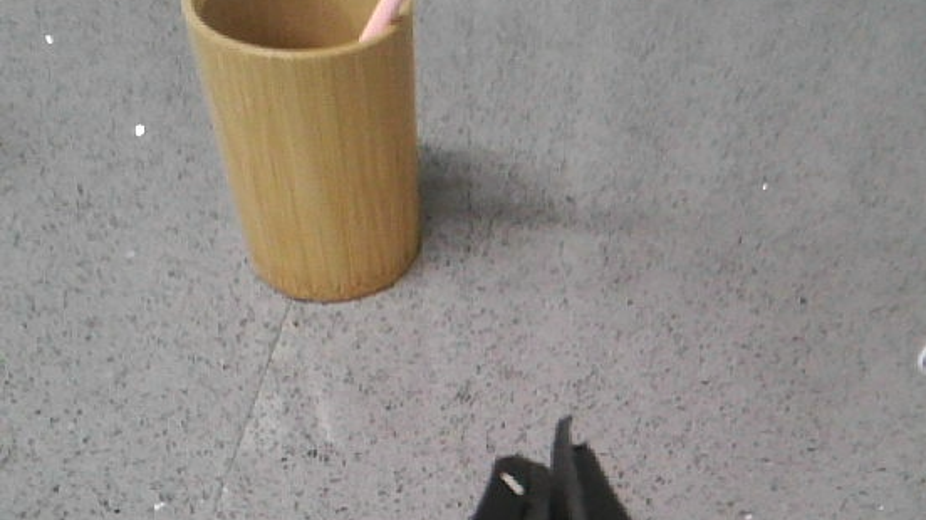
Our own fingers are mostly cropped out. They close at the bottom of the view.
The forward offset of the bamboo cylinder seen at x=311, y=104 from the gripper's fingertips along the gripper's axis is 7.9 in.
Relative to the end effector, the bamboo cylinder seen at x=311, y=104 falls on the left.
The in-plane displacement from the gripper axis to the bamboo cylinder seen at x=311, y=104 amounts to 3.3 in to the left and 1.2 in up.
